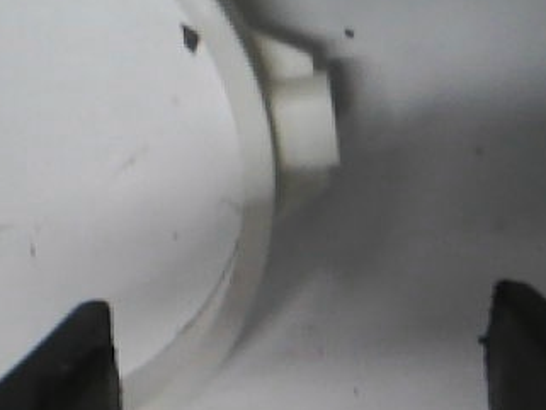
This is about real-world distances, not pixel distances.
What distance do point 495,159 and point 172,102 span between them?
0.07m

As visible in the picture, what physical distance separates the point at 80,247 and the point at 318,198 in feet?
0.17

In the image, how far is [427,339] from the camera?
182 millimetres

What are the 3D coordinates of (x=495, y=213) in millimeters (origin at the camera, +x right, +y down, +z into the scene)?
(46, 2, 174)

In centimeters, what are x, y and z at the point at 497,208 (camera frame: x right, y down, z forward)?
(4.7, 0.1, 17.3)

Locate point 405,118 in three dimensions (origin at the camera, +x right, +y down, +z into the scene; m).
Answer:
(0.027, -0.018, 0.169)

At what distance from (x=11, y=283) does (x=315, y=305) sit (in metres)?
0.07

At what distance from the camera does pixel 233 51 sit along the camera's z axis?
15.8cm

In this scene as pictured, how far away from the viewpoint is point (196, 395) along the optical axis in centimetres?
18.7

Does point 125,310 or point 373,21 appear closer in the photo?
point 373,21

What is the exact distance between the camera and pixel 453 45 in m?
0.16

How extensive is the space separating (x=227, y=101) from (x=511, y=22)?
0.06 m

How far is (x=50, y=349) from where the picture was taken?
10.0cm

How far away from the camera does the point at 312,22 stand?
16.5 centimetres

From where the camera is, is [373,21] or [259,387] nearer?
[373,21]

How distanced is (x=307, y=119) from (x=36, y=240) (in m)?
0.06

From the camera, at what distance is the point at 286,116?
166 mm

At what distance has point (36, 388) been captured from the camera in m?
0.09

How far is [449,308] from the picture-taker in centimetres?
18.0
